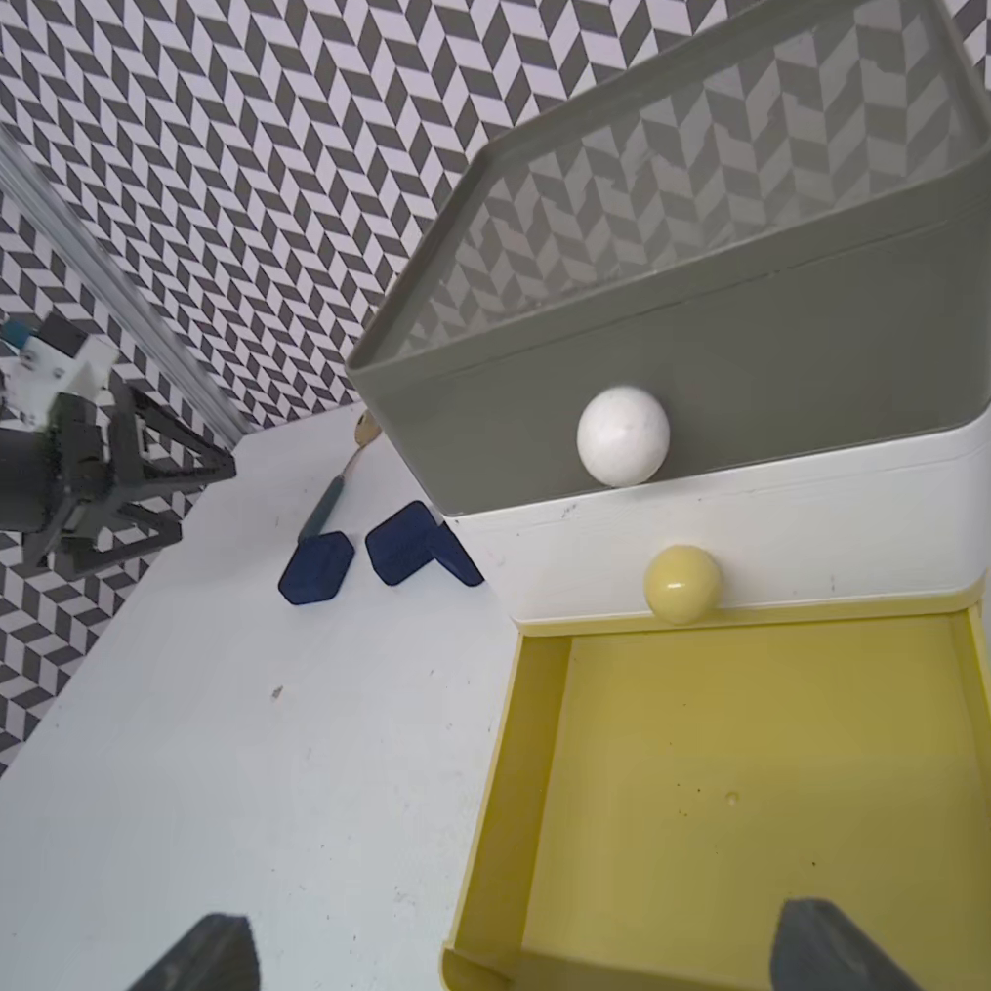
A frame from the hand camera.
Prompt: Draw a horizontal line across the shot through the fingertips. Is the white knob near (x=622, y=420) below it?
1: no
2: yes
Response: 1

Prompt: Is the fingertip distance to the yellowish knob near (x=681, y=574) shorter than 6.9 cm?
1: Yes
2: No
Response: 2

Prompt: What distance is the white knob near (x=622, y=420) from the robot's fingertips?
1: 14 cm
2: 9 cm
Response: 1

